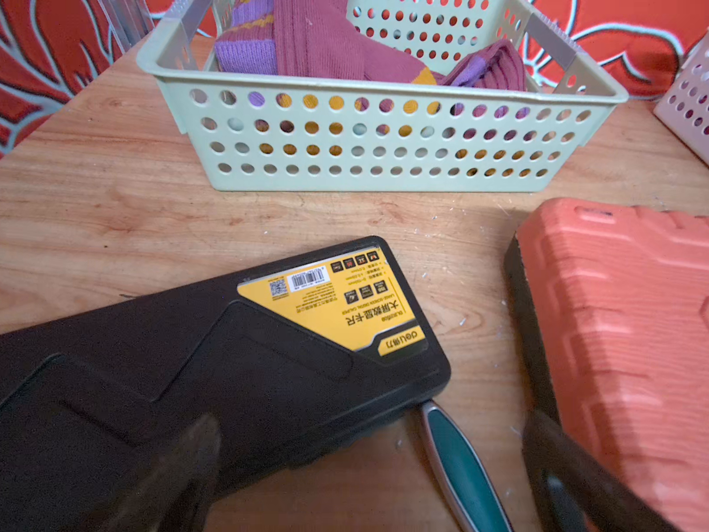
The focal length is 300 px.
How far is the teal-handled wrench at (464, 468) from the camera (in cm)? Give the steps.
Real size ≈ 2.0 cm
Edges: (438, 482), (480, 461)
Size in the image = sqrt((480 - 438)^2 + (482 - 461)^2) = 47 px
Distance from the camera = focal length * real size / size in the image = 300 * 2.0 / 47 = 12.8 cm
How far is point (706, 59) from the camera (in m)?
0.311
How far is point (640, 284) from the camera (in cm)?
14.0
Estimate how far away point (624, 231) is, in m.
0.157
